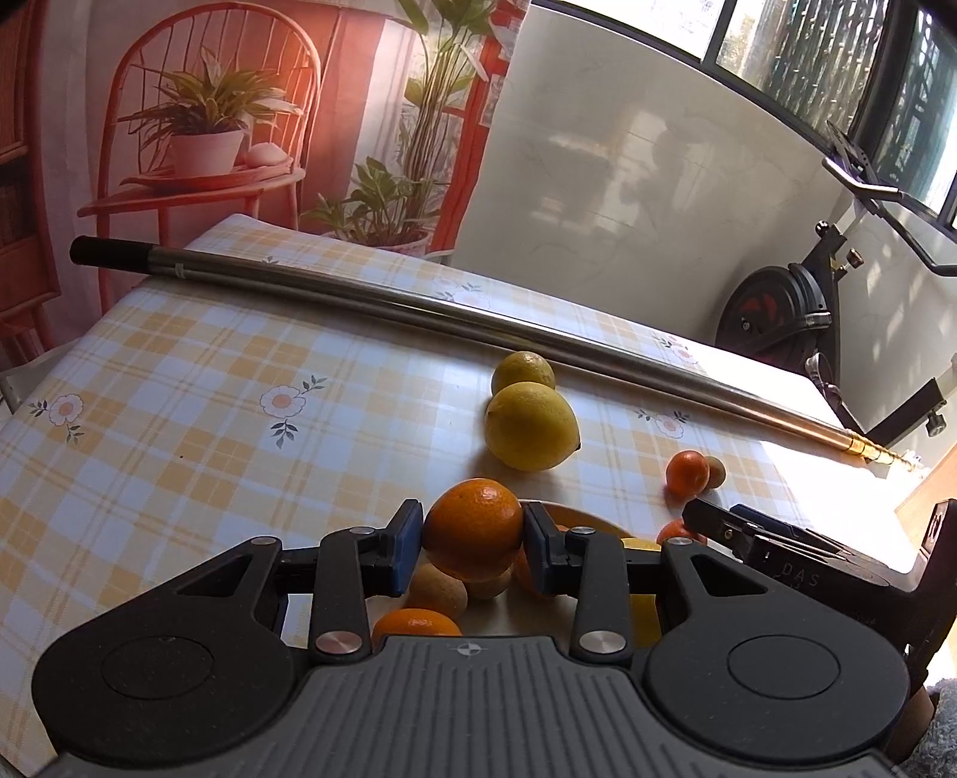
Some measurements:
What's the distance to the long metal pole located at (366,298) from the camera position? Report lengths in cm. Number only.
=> 36.4
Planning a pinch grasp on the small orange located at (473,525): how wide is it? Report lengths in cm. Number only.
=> 3.1
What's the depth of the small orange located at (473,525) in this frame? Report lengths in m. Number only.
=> 0.134
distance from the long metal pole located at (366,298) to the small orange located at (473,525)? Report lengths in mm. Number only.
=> 277
